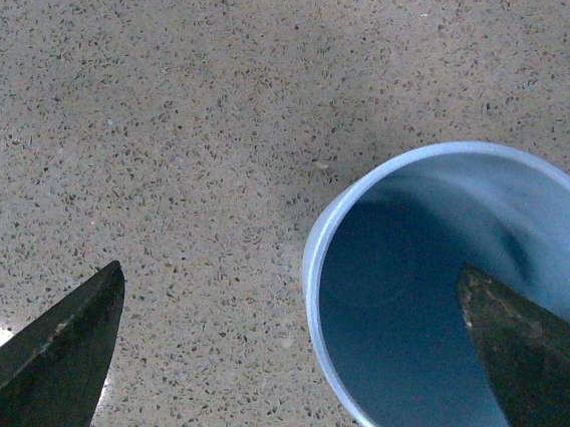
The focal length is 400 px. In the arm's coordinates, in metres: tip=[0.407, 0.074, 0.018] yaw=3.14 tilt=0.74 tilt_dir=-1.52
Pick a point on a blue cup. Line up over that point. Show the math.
Blue cup: pixel (378, 238)
Spot straight below the gripper: (271, 278)
Offset right in the picture: about 0.052 m
Offset up in the picture: about 0.020 m
Picture right, in the arm's axes = (cos(yaw), sin(yaw)) = (cos(3.14), sin(3.14)) = (-1.000, 0.002)
Picture up, in the arm's axes = (-sin(yaw), cos(yaw)) = (-0.002, -1.000)
Move = offset right * picture right + offset up * picture up = 0.052 * (-1.000, 0.002) + 0.020 * (-0.002, -1.000) = (-0.052, -0.020) m
Target = tip + move = (0.407, 0.074) + (-0.052, -0.020) = (0.355, 0.054) m
Length of the move = sqrt((-0.052)^2 + (-0.020)^2) = 0.056 m
Lined up to begin with (within 0.02 m)? 0.056 >= 0.02, so no
